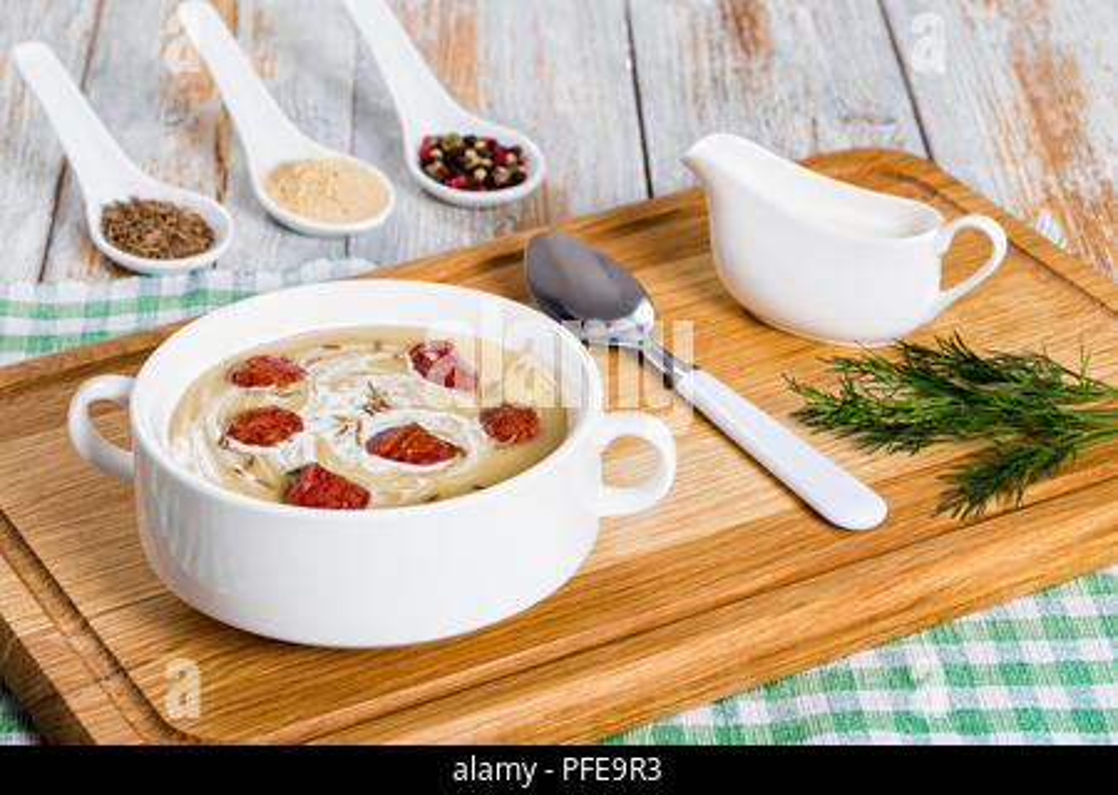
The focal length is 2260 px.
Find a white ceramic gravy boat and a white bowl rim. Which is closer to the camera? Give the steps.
White ceramic gravy boat: at (826, 247), depth ≈ 63.6 cm
White bowl rim: at (363, 513), depth ≈ 51.4 cm
Comparison: 51.4 < 63.6
Closer: white bowl rim
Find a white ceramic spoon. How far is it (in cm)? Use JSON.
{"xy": [110, 165], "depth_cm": 78.7}
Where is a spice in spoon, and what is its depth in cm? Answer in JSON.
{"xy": [329, 190], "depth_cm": 78.7}
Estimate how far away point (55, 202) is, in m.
0.799
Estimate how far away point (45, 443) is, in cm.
61.0
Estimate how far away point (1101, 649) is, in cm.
57.4
